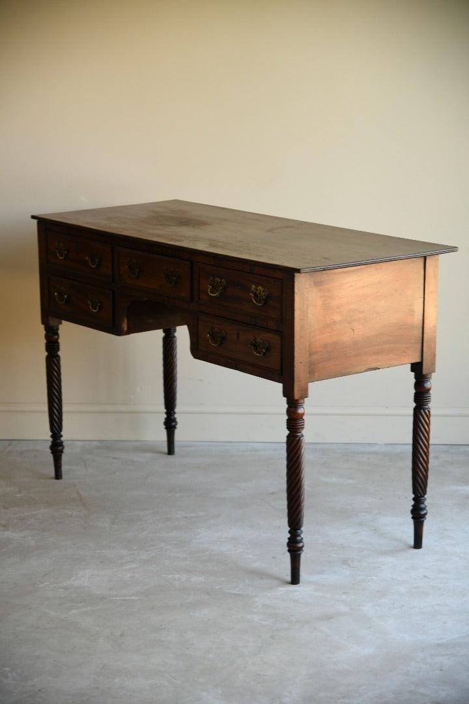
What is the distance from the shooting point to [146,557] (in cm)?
339

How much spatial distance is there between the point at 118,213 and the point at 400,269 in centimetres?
131

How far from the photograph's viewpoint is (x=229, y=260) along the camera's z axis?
3062 mm

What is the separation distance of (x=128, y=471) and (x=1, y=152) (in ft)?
4.94

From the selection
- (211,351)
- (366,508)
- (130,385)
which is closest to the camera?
(211,351)

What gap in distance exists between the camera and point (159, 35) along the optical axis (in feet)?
14.3

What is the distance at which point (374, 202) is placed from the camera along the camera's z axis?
4.44 metres

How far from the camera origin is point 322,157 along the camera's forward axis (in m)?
4.41

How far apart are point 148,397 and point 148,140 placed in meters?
1.14

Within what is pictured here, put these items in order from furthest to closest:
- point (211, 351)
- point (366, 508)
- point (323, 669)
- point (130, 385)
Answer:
point (130, 385)
point (366, 508)
point (211, 351)
point (323, 669)

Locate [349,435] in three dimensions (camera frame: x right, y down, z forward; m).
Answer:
(0.51, 0.37, 4.61)

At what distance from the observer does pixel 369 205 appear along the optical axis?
444 cm

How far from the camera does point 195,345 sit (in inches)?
128

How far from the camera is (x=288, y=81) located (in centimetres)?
436

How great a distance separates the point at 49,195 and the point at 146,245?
126cm

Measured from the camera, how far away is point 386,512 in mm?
3789

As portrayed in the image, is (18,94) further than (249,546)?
Yes

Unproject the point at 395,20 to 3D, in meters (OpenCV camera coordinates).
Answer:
(0.67, -1.37, 4.27)

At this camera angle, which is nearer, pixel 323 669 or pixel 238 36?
pixel 323 669

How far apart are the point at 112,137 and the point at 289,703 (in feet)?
8.96

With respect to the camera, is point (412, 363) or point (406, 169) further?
point (406, 169)

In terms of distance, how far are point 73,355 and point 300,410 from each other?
191 cm

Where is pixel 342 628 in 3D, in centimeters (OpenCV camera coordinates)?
(31, 78, 290)
